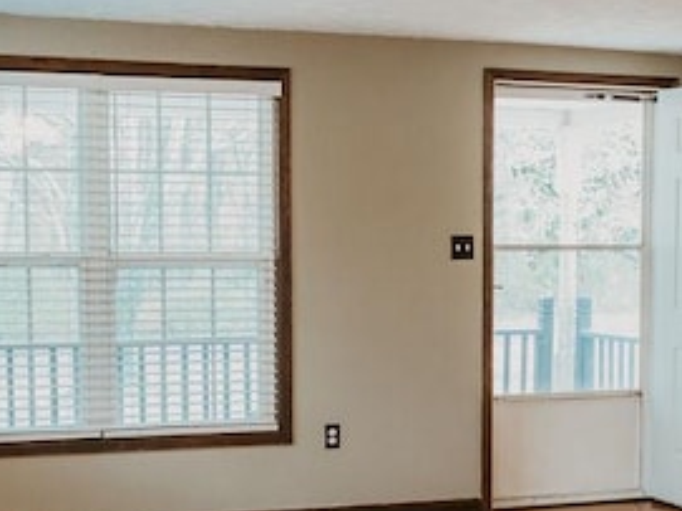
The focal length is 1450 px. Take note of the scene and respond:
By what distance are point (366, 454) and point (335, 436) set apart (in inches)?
6.7

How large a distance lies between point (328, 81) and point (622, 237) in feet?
5.47

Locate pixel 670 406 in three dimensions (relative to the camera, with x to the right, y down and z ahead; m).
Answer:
(1.59, 0.72, 6.85)

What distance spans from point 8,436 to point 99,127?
1357 mm

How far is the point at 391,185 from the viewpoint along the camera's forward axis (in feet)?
21.8

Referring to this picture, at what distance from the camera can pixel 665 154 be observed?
6852mm

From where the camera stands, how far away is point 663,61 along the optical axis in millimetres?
6987

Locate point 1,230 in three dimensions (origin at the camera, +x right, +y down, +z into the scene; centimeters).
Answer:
(-140, -10, 623)

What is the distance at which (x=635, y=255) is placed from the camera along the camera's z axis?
7.06 m

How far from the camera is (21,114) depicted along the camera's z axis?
6.23 metres

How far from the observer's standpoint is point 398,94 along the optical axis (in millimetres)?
6639

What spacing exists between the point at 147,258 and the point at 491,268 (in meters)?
1.58

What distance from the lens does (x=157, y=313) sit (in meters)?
6.43

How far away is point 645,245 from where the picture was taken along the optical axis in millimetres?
7027

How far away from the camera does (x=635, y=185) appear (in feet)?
23.2

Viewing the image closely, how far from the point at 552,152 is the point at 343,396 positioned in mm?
1581

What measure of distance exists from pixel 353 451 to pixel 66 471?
1269 mm

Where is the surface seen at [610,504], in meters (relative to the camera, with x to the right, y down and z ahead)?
(1.31, 1.21, 6.92)
